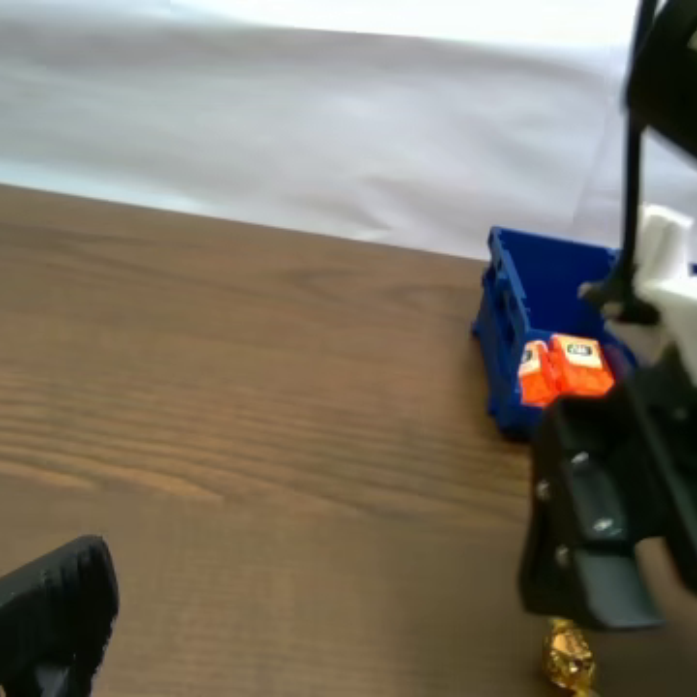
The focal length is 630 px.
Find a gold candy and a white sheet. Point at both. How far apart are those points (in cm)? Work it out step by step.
Gold candy: pixel (566, 649), depth ≈ 26.3 cm
White sheet: pixel (399, 122), depth ≈ 54.3 cm
Offset across the image ≈ 33.1 cm
Depth offset = 54.3 − 26.3 = 28.0 cm
Distance = √(offset across the image² + depth offset²) = √(33.1² + 28.0²) = 43.4 cm
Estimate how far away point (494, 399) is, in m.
0.414
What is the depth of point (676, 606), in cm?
31.4
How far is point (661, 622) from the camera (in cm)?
15.8
